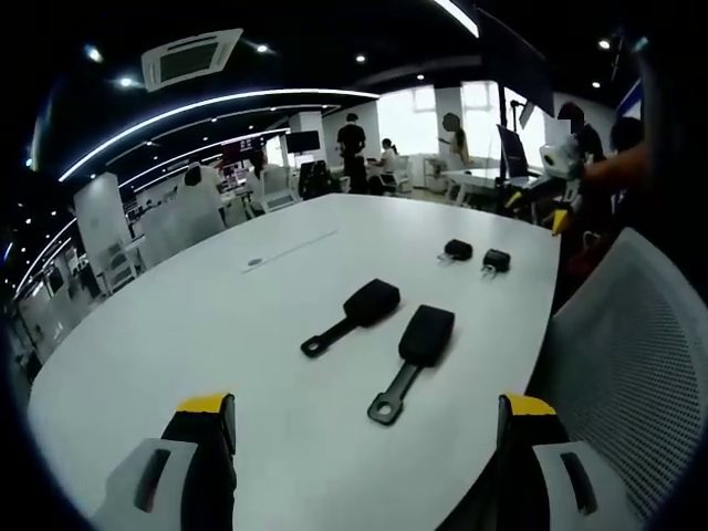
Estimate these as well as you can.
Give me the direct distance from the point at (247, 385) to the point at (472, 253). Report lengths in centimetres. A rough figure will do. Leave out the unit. 48
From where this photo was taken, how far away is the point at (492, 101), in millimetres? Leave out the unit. 2867
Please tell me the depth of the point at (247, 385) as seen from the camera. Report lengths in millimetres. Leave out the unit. 244
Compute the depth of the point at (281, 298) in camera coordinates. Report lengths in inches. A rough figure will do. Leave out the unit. 16
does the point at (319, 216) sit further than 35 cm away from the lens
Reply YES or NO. YES.
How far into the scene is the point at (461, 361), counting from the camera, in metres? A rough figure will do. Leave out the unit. 0.25
